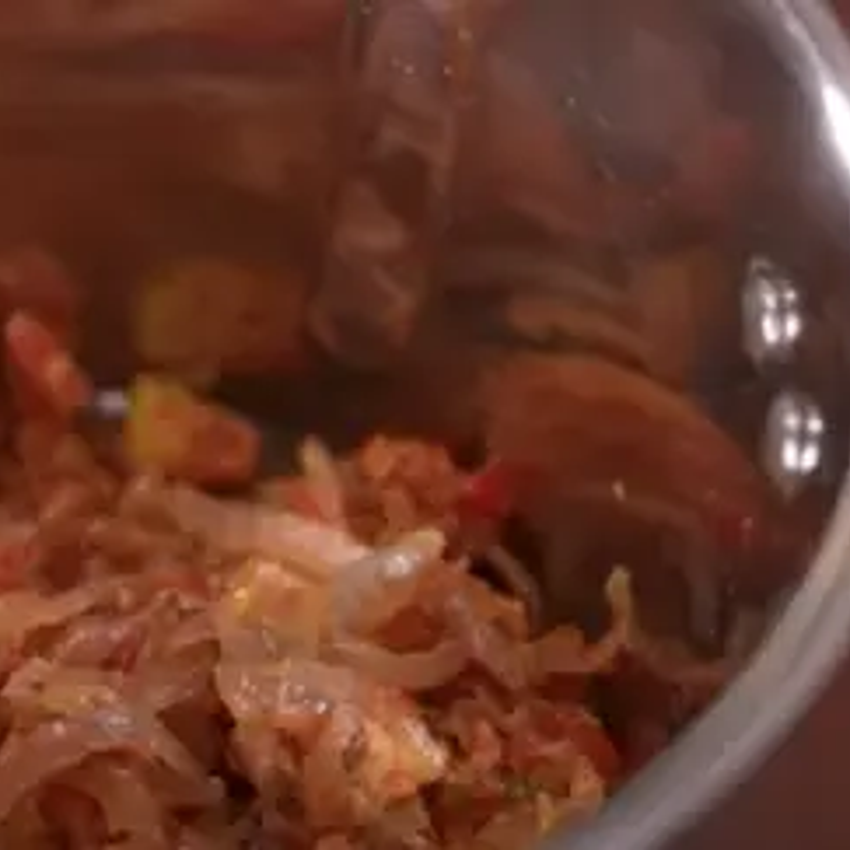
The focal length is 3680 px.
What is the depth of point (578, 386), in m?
0.338
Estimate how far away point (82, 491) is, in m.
0.352
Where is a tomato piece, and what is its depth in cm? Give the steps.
Location: (190, 435)
Edges: (131, 411), (257, 463)
Size in pixels = sqrt((257 - 131)^2 + (463 - 411)^2) = 136 px
Actual size: about 1.3 cm
Depth = focal length * actual size / size in pixels = 3680 * 1.3 / 136 = 35.2 cm
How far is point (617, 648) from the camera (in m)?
0.335
